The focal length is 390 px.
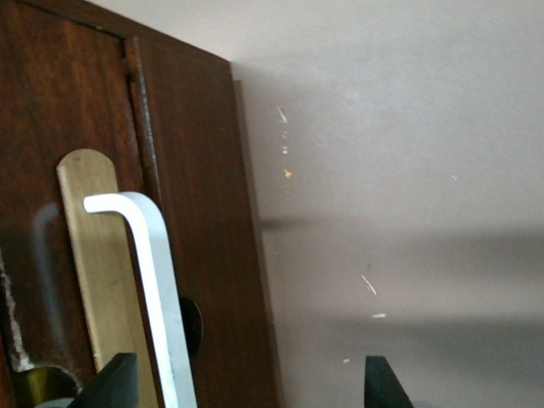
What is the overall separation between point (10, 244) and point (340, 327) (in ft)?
0.743

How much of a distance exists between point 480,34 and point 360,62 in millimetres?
72

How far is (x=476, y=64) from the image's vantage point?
235 mm

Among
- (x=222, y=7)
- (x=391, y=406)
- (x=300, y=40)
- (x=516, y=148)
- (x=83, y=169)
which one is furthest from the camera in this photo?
(x=222, y=7)

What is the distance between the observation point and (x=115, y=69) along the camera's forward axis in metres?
0.194

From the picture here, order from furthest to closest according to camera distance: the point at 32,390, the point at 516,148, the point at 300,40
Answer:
the point at 300,40
the point at 516,148
the point at 32,390

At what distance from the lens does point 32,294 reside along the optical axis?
0.145 m

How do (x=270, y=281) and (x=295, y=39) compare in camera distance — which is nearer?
(x=295, y=39)

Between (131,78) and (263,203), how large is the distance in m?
0.138

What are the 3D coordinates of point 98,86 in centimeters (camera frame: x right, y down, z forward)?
(-8.2, -5.5, 18.4)

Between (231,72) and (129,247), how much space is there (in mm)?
172

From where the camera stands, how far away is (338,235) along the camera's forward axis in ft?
0.932

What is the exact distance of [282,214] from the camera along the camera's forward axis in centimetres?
30.0

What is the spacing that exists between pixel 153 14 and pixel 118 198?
0.228 m

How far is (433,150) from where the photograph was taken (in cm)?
25.1

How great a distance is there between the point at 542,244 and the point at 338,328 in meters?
0.148

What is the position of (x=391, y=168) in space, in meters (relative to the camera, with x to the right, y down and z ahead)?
(0.081, -0.024, 0.263)

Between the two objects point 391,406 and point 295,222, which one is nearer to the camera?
point 391,406

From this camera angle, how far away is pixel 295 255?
30.0 centimetres

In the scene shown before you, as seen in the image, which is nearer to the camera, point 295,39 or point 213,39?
point 295,39

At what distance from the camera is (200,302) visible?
230 mm

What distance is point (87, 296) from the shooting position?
0.163 meters

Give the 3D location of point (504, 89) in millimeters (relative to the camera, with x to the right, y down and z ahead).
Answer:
(139, -69, 230)
